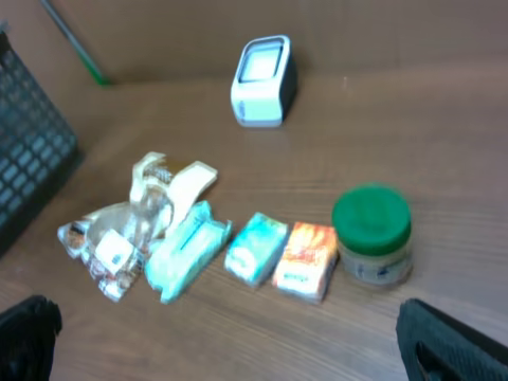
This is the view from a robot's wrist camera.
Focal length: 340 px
Operator: so is the packet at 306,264 more than 60 cm from the fingertips in a straight line or what? True or false?
Robot: False.
Operator: Right or left? Which way must the green-lidded container at 372,213 be moved for it to appear horizontally centred in the photo?
Robot: Left.
